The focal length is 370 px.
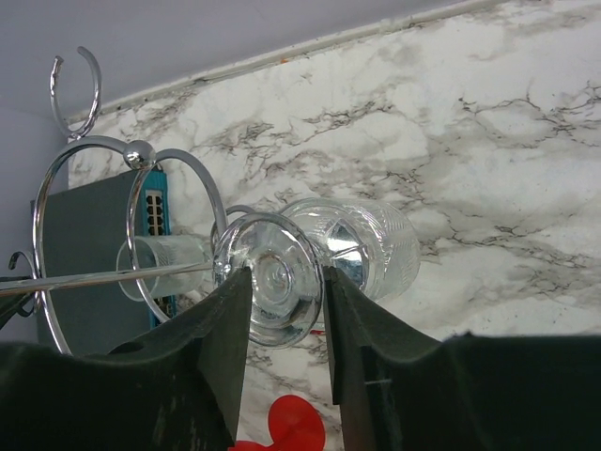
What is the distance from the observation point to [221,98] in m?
0.476

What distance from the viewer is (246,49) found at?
440 millimetres

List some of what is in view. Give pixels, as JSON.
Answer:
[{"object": "wine glass", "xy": [362, 248]}]

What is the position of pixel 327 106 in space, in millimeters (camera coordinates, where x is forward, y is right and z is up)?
(401, 26, 133)

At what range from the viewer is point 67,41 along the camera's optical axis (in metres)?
0.422

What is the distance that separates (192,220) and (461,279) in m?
0.341

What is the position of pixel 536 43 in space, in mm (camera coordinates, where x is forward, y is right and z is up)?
(306, 197, 155)

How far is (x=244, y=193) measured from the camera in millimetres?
455

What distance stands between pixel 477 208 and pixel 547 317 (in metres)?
0.106

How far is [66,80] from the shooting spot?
1.707ft

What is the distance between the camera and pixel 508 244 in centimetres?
31.6

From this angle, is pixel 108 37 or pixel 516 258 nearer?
pixel 516 258

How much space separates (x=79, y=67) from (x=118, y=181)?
157mm

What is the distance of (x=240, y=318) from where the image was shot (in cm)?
11.6

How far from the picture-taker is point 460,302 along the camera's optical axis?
334 millimetres

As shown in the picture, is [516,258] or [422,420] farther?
[516,258]

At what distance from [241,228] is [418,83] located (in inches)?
10.57

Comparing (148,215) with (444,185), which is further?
(148,215)
